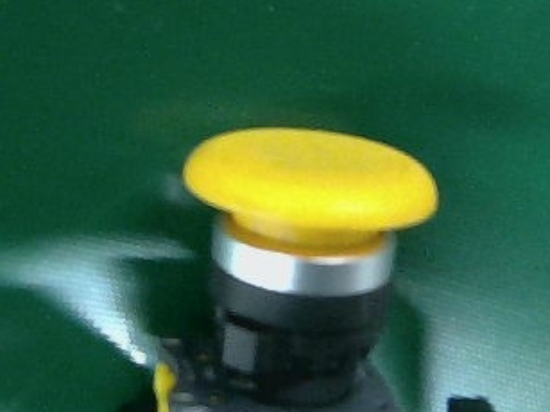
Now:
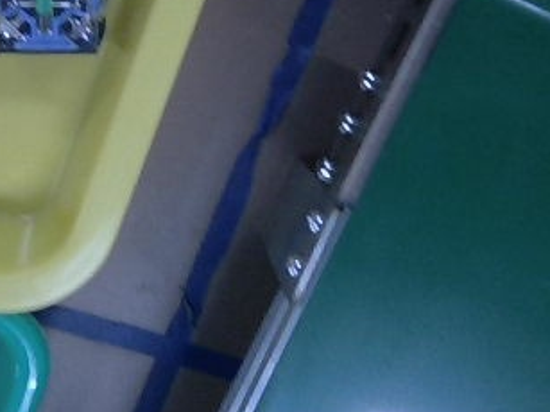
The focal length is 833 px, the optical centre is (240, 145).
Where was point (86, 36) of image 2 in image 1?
out of view
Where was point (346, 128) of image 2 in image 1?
out of view
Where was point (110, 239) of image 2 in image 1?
out of view
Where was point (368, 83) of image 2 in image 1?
out of view
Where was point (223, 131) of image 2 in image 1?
out of view
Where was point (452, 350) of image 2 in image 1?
out of view
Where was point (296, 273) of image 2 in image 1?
out of view
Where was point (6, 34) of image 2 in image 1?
out of view
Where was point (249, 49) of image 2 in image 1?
out of view
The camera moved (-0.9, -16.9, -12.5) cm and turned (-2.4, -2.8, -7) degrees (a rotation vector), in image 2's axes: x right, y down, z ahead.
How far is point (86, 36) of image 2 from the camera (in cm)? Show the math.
Match in image 1: out of view, so can't triangulate
Depth ≈ 25.7 cm
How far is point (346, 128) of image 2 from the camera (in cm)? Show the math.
Match in image 1: out of view, so can't triangulate
Depth ≈ 24.0 cm
